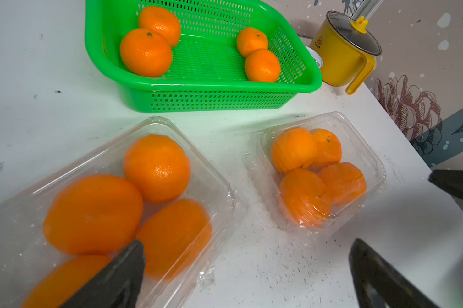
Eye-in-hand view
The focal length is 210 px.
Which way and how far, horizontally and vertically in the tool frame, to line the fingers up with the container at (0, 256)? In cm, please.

Shift 22.0 cm left and 9.4 cm down.

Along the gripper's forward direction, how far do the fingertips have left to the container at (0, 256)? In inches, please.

The container at (0, 256) is 2.3 in ahead.

